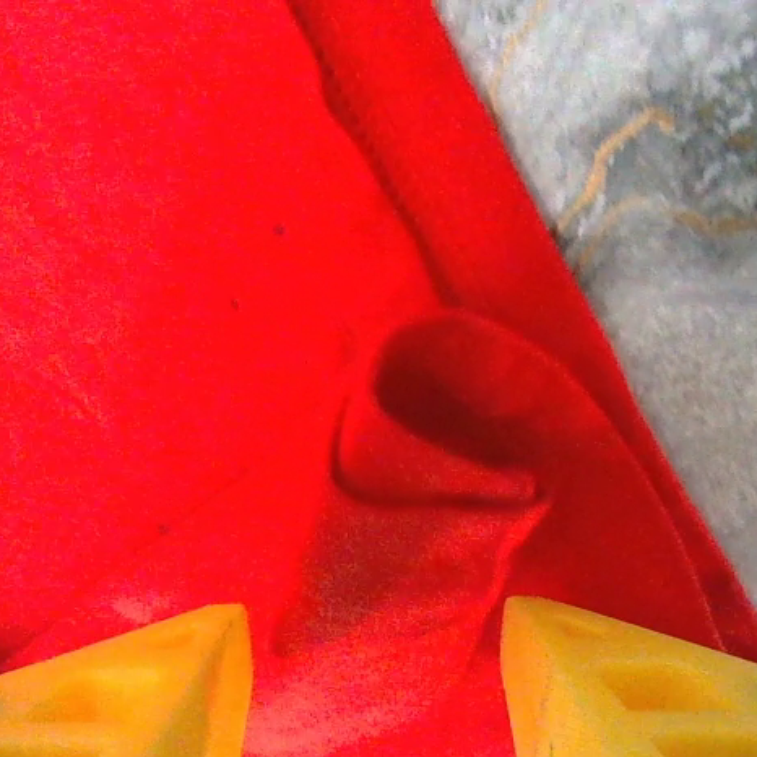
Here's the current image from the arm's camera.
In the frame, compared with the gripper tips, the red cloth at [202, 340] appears higher.
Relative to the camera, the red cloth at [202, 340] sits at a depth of 5 inches.
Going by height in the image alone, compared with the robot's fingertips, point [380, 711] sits lower.
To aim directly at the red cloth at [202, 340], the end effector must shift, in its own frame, up.
